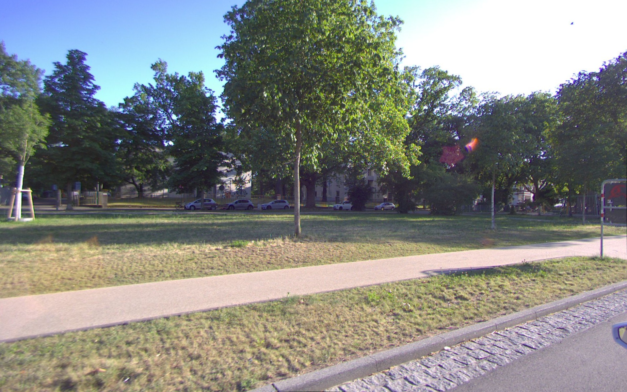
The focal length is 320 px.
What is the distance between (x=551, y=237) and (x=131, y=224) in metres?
17.2

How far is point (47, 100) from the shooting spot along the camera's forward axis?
22052 millimetres

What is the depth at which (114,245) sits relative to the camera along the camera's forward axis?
742 cm

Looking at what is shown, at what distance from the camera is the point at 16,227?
1109cm

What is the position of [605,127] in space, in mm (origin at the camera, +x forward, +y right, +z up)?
(22707, 20445, 4783)

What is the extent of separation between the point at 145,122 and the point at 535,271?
5066cm

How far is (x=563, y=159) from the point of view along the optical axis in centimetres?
2118

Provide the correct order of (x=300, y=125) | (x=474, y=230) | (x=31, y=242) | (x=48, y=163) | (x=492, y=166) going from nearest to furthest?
(x=31, y=242)
(x=300, y=125)
(x=474, y=230)
(x=492, y=166)
(x=48, y=163)

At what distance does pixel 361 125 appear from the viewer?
414 inches

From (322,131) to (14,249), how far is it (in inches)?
323

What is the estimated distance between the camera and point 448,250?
8928 millimetres

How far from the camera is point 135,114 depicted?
47.3m

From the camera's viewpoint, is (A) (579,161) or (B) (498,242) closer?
(B) (498,242)

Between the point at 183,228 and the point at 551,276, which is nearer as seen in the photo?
the point at 551,276

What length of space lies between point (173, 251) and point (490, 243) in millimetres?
9876

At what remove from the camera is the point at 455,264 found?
7290mm

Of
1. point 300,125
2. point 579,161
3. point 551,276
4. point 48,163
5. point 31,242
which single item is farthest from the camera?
point 48,163

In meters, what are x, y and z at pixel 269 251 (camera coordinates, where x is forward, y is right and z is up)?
(7.50, -1.07, -1.18)

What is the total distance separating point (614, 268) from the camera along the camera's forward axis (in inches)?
304

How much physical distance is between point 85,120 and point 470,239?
83.0 feet

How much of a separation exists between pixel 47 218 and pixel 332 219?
534 inches

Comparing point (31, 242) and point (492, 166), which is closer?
point (31, 242)

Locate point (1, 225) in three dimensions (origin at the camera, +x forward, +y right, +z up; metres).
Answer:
(11.63, -11.37, -0.93)
